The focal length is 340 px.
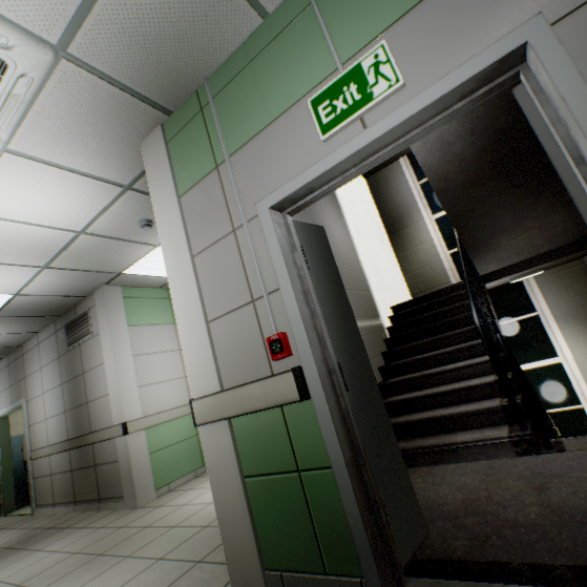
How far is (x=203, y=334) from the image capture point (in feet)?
7.55

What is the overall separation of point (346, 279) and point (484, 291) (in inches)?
81.8

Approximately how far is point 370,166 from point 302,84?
0.65m

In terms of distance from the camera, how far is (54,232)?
3640 mm

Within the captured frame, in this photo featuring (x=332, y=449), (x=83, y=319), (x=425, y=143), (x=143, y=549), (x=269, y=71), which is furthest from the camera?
(x=83, y=319)

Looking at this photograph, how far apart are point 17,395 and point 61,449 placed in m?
2.33

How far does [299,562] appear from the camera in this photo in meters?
1.86

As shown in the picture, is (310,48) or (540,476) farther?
(540,476)

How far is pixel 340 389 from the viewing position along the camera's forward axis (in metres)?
1.88

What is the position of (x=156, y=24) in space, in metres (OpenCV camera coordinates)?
(-0.82, -1.61, 1.97)

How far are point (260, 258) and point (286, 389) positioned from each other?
2.59 ft

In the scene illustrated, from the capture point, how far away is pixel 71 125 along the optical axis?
2448mm

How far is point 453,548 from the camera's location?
6.09 feet

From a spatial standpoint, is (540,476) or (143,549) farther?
(143,549)

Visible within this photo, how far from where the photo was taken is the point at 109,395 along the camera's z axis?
511 cm

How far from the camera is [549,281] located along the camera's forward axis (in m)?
6.28

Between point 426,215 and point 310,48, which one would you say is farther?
point 426,215

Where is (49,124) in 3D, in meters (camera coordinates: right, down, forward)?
(-1.77, -1.23, 2.39)

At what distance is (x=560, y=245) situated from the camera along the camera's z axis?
4763 millimetres

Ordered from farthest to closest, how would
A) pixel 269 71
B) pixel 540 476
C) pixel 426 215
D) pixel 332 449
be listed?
pixel 426 215 → pixel 540 476 → pixel 269 71 → pixel 332 449

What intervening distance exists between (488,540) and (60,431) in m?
6.76

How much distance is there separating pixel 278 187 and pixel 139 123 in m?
1.45

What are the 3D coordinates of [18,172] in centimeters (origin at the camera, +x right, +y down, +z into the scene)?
(-227, -100, 272)
